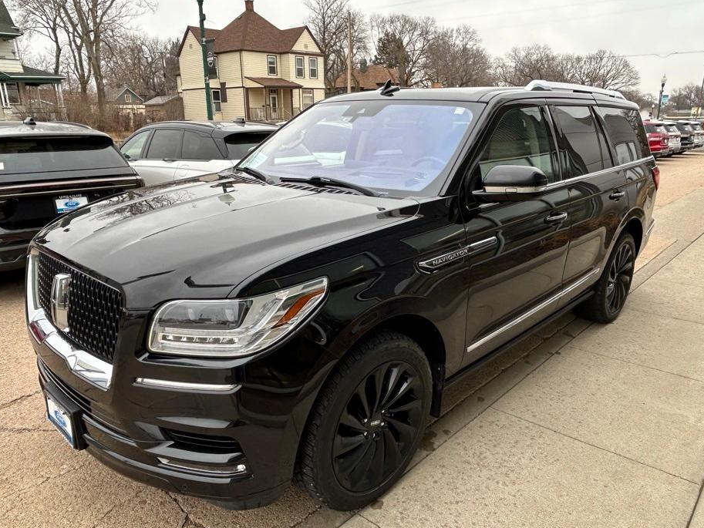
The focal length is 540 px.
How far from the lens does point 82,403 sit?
215cm

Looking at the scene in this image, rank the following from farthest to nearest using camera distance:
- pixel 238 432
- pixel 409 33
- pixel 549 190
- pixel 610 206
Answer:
pixel 409 33 → pixel 610 206 → pixel 549 190 → pixel 238 432

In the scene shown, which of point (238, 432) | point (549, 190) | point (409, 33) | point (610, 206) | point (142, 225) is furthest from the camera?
point (409, 33)

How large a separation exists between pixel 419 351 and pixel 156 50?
81837mm

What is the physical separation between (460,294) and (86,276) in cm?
166

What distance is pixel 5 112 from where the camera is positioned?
37.3m

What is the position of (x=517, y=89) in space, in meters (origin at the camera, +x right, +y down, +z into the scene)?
(1.04, -1.10, 3.41)

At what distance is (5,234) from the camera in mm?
4822

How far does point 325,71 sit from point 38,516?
70144mm

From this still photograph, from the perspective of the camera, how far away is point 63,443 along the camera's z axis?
2.94m

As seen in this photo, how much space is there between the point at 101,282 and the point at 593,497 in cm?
244

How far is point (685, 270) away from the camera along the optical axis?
21.7 feet

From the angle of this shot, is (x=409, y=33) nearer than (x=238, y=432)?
No

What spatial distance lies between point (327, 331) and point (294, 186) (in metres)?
1.25

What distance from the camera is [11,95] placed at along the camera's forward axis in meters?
40.3

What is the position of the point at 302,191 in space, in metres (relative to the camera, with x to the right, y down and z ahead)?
(-0.26, -0.38, 2.86)

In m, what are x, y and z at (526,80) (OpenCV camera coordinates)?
(21.24, -22.34, 65.97)

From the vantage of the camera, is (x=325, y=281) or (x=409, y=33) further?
(x=409, y=33)

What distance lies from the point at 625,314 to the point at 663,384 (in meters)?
1.48

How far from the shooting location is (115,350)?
6.28ft

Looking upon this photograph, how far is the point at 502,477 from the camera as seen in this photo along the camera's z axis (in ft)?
8.93

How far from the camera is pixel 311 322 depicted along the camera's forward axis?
194 centimetres

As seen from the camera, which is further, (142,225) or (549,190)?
(549,190)
